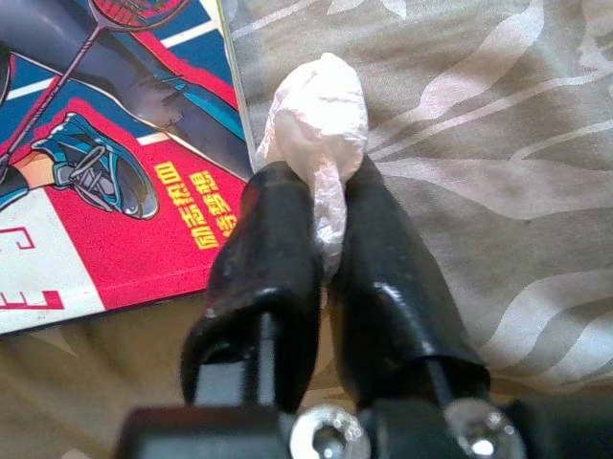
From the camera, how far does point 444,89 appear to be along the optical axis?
105 mm

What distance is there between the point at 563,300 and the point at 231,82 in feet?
0.361

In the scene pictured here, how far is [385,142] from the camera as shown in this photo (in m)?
0.101

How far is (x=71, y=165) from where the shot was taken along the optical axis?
0.108 meters

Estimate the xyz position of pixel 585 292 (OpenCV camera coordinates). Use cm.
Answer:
(7.9, 1.8, 10.7)

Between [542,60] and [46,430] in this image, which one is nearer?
[542,60]

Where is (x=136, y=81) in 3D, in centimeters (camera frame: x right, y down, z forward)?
(-4.6, -4.0, 10.5)

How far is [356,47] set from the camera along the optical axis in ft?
0.347

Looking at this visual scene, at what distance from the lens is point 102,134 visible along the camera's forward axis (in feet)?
0.351

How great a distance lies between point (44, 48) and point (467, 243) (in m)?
0.131

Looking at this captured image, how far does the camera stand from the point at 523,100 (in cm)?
10.4

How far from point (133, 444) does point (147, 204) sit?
0.070m

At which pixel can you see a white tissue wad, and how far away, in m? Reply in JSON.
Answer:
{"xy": [318, 110], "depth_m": 0.093}

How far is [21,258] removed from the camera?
4.32 inches

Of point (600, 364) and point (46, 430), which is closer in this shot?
point (600, 364)

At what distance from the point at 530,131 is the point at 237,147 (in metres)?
0.079

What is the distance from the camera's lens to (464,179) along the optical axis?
10.3cm
